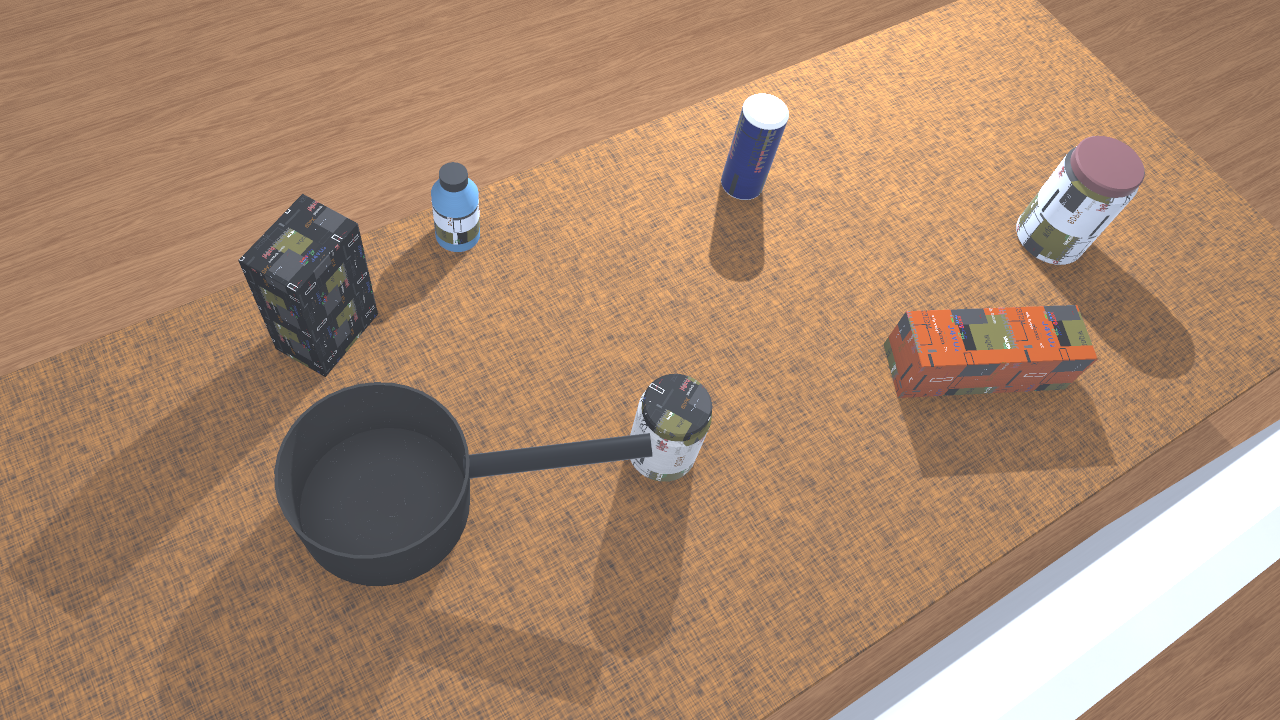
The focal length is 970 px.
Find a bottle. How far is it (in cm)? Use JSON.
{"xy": [455, 208], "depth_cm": 103.4}
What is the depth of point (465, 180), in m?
1.02
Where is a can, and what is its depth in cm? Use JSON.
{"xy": [754, 145], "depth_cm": 109.8}
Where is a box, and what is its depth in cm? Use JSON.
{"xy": [311, 284], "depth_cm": 88.3}
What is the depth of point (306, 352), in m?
0.97
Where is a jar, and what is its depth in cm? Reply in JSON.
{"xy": [672, 425], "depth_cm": 90.1}
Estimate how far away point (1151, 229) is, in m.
1.25
